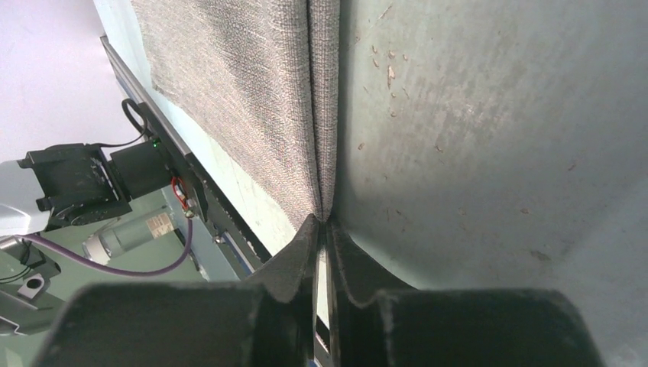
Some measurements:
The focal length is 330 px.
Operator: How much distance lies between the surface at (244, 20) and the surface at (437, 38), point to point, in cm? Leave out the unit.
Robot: 8.1
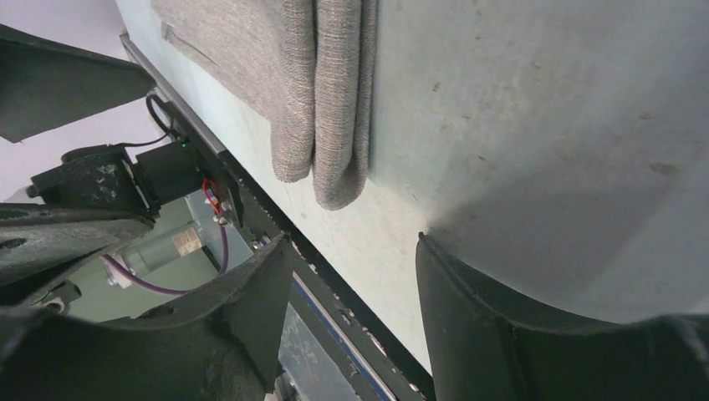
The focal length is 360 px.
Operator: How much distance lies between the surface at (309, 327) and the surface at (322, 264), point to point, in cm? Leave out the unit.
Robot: 12.5
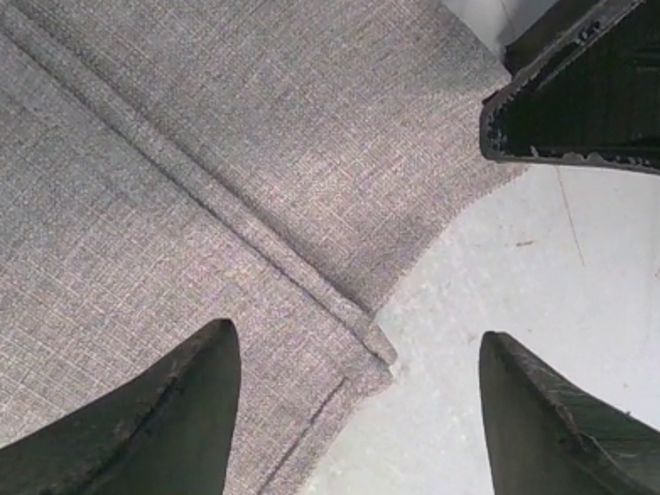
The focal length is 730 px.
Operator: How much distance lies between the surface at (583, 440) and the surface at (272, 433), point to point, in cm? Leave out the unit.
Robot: 13.5
